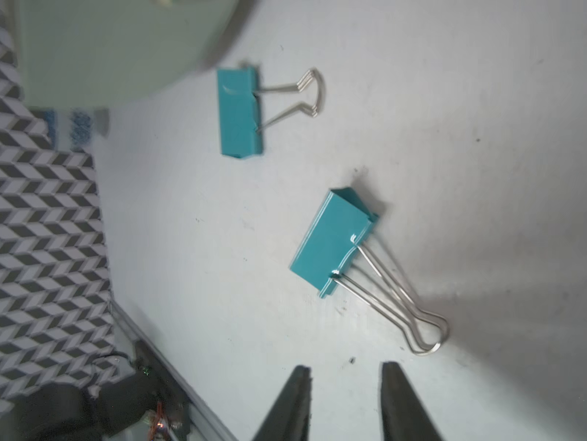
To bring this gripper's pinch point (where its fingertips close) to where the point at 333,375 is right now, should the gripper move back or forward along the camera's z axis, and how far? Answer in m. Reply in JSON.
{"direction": "forward", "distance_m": 0.045}

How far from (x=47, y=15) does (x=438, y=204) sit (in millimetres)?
180

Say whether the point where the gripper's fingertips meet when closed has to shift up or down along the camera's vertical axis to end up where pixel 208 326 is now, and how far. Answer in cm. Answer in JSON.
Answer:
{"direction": "down", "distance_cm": 4.4}

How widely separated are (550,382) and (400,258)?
5.9 cm

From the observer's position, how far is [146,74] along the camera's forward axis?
0.159m

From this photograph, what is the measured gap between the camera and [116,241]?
0.479 metres

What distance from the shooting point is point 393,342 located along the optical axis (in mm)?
106

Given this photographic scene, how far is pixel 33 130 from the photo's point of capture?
20.29 inches

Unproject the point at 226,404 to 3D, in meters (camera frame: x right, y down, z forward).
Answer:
(-0.062, 0.165, 0.241)

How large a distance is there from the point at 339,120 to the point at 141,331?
0.459 metres

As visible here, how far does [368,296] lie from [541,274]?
0.209 feet

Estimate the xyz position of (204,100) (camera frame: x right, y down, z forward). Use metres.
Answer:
(-0.065, -0.085, 0.200)

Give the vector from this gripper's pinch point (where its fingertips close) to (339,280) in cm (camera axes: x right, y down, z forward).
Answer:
(0.6, -2.6, 2.8)

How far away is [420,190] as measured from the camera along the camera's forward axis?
0.299ft

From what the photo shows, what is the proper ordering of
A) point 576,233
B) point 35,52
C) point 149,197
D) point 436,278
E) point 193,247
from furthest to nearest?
1. point 149,197
2. point 193,247
3. point 35,52
4. point 436,278
5. point 576,233

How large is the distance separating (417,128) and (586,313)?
2.95 inches

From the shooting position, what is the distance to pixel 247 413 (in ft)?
0.706

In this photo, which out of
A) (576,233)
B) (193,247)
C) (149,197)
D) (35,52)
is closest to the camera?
(576,233)

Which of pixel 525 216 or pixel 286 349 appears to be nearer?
pixel 525 216

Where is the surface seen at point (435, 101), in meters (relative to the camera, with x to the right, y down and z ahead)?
(0.051, -0.040, 0.084)

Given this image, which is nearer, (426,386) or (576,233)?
(576,233)

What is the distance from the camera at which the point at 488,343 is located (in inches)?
3.09

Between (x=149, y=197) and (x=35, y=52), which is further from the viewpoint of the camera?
(x=149, y=197)

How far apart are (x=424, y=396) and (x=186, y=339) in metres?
0.271

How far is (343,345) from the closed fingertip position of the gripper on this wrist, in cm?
3.9

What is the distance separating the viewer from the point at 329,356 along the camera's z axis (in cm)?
13.7

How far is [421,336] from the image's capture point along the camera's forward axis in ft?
0.314
